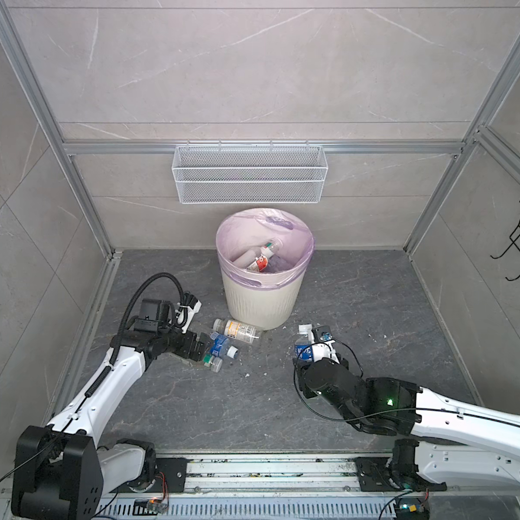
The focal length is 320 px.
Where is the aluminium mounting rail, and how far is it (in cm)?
(317, 473), 76.5 cm
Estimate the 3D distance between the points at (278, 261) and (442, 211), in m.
0.619
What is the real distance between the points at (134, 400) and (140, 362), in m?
0.374
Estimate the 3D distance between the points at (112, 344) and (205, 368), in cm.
38.9
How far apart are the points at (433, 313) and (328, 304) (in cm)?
37.9
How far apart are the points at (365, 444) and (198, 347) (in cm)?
49.1
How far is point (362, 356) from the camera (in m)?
0.949
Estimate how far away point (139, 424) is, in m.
0.832
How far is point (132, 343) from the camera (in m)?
0.587
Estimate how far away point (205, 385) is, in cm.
89.5
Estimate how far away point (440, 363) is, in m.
0.938
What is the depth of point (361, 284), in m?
1.122
